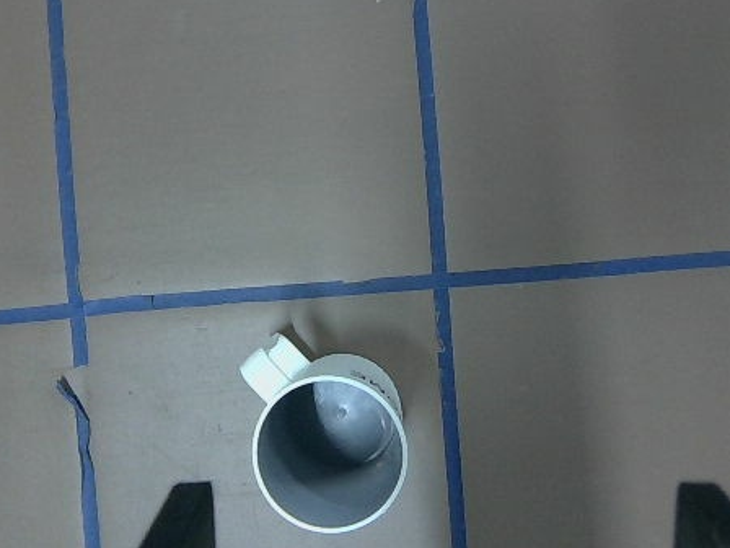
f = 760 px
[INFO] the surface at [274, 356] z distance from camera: 50 centimeters
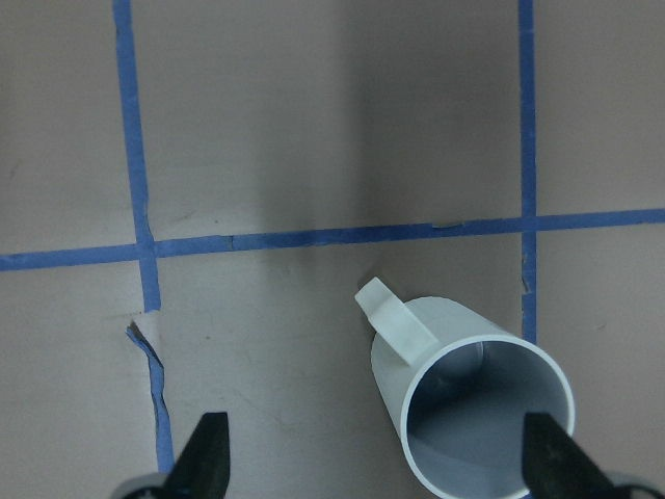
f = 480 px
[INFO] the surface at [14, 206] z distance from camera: 28 centimeters
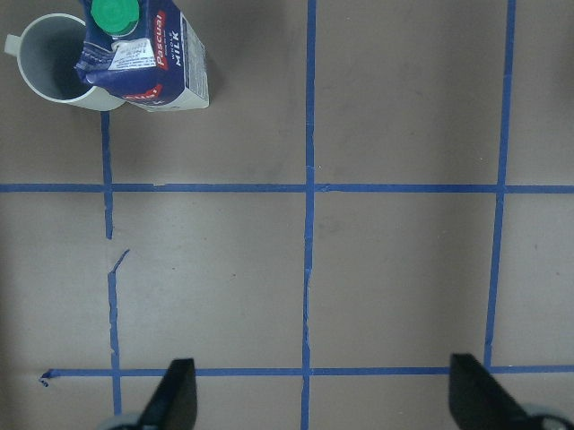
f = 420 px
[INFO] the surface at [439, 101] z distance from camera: 50 centimeters
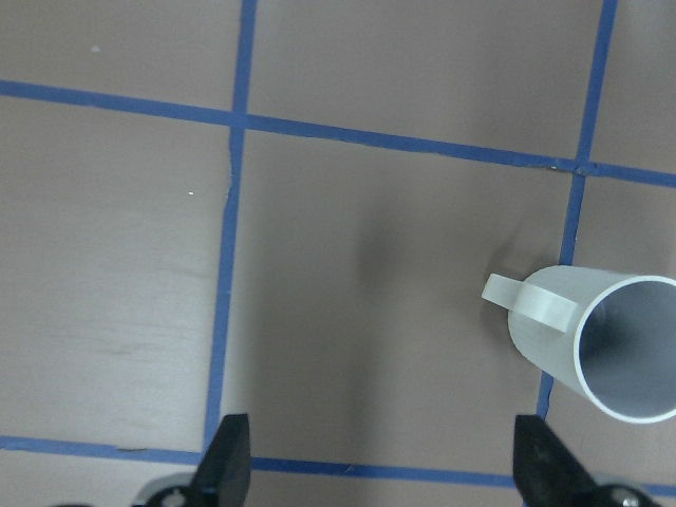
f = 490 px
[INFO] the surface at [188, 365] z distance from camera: 34 centimeters
